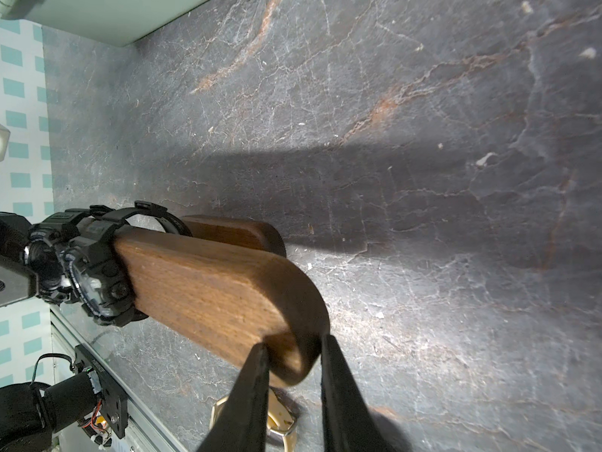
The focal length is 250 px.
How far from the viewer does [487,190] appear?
125 mm

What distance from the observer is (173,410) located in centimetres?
30.7

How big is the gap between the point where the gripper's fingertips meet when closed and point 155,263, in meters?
0.08

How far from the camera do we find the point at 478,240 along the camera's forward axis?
0.13 m

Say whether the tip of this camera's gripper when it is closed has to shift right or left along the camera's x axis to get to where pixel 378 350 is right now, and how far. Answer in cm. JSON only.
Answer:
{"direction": "right", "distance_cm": 5.2}

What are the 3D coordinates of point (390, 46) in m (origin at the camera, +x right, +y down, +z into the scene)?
(0.050, -0.094, 0.141)

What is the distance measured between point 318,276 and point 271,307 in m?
0.10

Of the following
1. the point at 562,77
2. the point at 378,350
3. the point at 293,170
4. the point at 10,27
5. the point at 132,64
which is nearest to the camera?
the point at 562,77

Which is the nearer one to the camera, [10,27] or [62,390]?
[62,390]

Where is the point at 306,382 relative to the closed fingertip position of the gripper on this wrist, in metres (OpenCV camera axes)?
(0.008, 0.061, 0.097)

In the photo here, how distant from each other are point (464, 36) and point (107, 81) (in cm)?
41.9

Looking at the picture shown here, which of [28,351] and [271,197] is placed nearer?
[271,197]

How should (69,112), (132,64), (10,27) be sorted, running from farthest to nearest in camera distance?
1. (10,27)
2. (69,112)
3. (132,64)

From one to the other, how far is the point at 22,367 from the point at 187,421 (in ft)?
1.96

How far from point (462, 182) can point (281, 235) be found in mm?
118

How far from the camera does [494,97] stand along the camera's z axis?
0.12 meters

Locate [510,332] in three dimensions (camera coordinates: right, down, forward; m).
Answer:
(0.099, 0.047, 0.126)

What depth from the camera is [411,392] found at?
15.3 centimetres

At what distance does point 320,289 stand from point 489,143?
12.2 cm

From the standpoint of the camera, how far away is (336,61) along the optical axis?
158 millimetres

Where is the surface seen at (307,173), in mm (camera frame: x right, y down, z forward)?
(4, -35, 177)

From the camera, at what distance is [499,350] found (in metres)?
0.13

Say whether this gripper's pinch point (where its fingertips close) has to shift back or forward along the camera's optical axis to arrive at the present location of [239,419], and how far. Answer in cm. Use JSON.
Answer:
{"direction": "back", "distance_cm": 3.3}

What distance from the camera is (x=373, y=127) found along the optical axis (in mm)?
150

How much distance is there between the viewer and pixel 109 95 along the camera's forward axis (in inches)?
13.11

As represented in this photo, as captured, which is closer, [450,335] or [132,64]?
[450,335]
